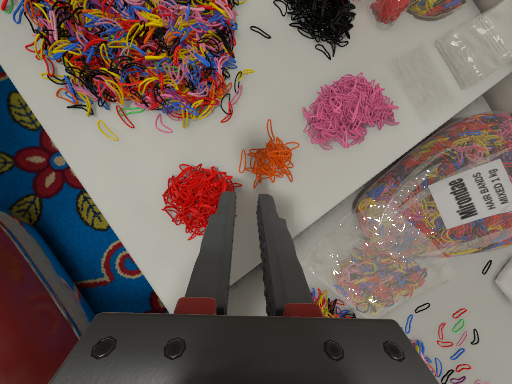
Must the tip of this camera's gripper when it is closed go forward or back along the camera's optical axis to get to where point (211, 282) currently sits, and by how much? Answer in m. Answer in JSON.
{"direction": "back", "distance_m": 0.088}

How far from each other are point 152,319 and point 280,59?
1.003ft

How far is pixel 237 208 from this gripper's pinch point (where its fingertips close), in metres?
0.083

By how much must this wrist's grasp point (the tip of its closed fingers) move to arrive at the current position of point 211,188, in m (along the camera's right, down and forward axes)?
(-0.039, -0.012, 0.058)

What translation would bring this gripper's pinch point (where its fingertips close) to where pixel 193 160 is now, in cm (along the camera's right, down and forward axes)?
(-6.3, -4.4, 7.8)

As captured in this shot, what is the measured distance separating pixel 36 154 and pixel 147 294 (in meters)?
0.431

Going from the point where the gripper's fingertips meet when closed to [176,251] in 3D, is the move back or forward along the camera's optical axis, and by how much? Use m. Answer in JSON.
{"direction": "forward", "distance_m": 0.065}

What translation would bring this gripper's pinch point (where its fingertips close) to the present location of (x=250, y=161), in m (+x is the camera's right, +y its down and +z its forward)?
(0.001, -0.044, 0.085)

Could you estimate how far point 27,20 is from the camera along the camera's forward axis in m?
0.232

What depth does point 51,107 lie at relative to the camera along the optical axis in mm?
227

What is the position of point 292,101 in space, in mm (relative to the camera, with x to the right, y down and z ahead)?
(46, -114, 274)

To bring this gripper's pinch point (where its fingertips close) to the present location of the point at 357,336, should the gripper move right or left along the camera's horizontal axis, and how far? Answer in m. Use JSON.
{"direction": "right", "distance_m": 0.033}

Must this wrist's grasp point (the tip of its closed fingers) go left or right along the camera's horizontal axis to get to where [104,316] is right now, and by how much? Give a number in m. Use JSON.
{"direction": "left", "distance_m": 0.030}

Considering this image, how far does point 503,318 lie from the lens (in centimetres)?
35.2

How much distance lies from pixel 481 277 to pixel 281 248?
44.8cm

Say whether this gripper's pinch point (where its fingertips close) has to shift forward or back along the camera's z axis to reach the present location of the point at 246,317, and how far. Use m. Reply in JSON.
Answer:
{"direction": "back", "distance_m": 0.110}

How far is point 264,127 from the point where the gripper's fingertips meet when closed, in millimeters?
131

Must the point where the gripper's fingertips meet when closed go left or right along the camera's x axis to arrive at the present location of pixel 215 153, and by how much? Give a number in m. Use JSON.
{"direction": "left", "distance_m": 0.039}

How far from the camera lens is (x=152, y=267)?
22.7 centimetres

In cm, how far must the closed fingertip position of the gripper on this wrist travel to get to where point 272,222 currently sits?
4.7
